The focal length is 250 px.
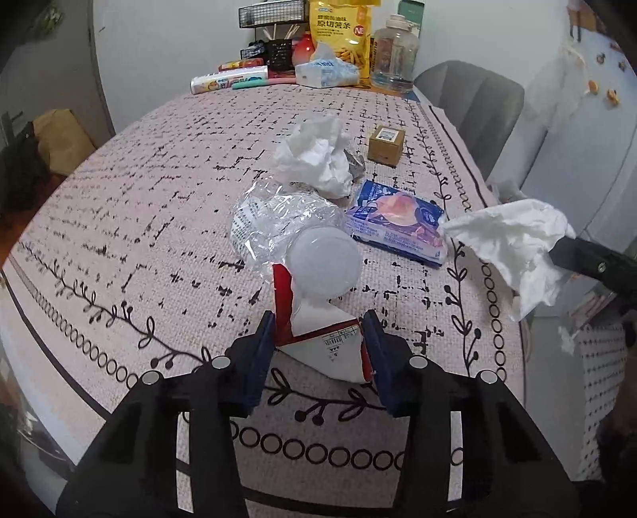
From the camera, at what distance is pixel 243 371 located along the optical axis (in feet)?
0.245

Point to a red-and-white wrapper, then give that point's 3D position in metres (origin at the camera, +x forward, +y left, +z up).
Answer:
(319, 339), at (0.117, -0.001, -0.042)

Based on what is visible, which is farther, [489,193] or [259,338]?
[489,193]

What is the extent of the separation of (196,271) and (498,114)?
0.830 metres

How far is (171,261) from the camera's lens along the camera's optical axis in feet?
0.499

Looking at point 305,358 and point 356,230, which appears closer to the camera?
point 305,358

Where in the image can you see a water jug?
(394, 56)

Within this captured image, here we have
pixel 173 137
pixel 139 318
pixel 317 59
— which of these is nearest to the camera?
pixel 139 318

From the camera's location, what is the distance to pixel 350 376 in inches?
4.29

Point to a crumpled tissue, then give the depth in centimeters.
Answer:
[315,159], 14.3 centimeters

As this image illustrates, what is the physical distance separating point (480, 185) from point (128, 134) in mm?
608

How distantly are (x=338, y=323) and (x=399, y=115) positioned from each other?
39.8cm

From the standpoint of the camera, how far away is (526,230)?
9.7cm

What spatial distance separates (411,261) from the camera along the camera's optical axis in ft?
0.527

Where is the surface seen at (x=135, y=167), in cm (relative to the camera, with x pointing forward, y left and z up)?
(24.0, 23.9, 11.5)

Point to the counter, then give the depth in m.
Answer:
(131,207), 0.189 m

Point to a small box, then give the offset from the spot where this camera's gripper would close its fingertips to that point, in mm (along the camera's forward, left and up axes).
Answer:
[386,146], offset (91, -69, 144)

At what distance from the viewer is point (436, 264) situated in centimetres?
15.4

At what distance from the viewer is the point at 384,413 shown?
0.100 meters

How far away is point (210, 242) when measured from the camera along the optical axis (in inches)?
6.47

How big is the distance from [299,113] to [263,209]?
26.5 cm

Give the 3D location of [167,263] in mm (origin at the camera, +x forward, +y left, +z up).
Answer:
(151, 107, -6)

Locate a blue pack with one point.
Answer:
(398,227)
